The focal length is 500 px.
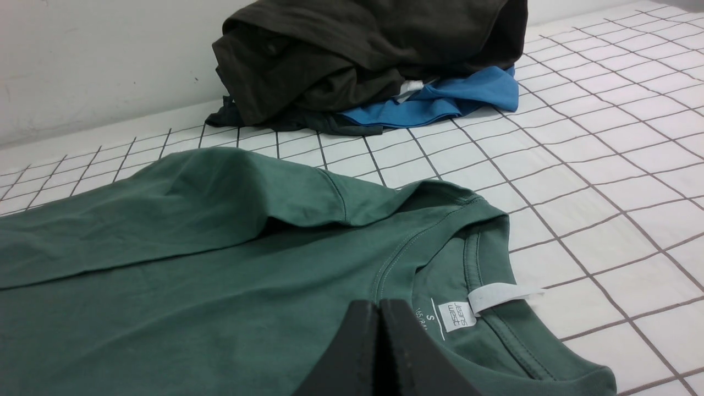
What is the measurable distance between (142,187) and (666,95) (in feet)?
1.699

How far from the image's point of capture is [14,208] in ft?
1.865

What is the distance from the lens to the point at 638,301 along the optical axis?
0.300m

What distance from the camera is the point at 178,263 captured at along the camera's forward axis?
424 mm

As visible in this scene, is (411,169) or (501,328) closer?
(501,328)

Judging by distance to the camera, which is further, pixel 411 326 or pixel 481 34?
pixel 481 34

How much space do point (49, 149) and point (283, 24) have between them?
40.4cm

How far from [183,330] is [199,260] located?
3.17 inches

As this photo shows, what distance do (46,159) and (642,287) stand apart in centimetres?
71.0

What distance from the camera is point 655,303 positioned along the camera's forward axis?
296 millimetres

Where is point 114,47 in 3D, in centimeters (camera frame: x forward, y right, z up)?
(68.3, -33.8, 21.8)

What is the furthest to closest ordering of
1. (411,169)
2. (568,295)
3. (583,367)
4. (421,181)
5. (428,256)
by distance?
1. (411,169)
2. (421,181)
3. (428,256)
4. (568,295)
5. (583,367)

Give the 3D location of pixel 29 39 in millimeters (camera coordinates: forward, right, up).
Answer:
(657, -438, 220)

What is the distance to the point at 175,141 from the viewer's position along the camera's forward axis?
2.127ft

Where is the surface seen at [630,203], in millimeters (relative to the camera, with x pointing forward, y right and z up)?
(372, 199, 3)

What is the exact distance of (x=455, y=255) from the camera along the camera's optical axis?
0.363 metres

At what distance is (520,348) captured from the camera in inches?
11.23

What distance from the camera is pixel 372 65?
0.557m

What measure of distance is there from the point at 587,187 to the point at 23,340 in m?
0.448

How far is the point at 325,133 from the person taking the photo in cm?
58.1

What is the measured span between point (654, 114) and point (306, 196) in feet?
1.092

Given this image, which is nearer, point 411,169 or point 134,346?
point 134,346

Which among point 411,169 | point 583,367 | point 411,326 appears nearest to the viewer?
point 411,326
